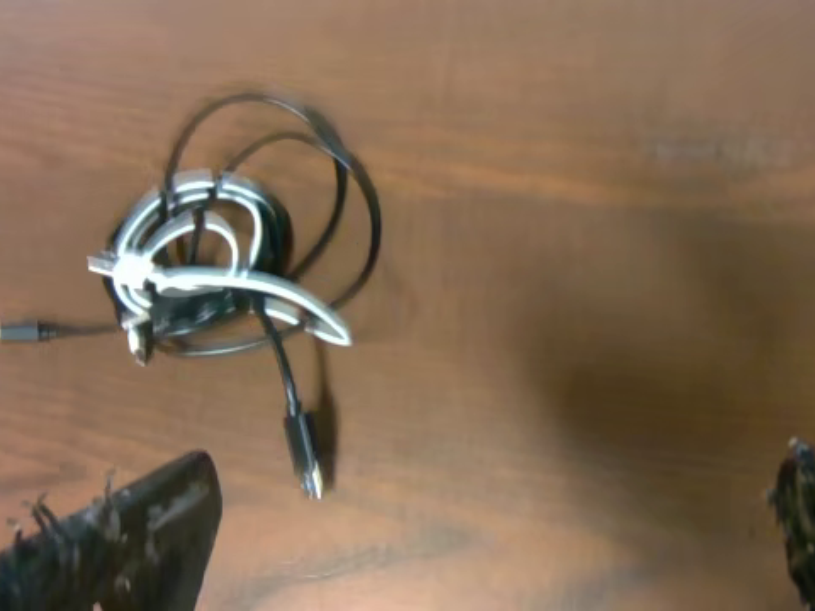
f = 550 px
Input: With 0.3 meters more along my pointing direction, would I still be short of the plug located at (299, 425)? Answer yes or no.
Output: no
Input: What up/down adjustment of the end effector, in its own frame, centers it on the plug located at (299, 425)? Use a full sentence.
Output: The gripper's vertical error to the plug located at (299, 425), expressed in its own frame, is 87 millimeters down.
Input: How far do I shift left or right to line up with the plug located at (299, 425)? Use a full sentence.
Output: The lateral shift required before the jaws line up with the plug located at (299, 425) is 89 millimeters to the left.
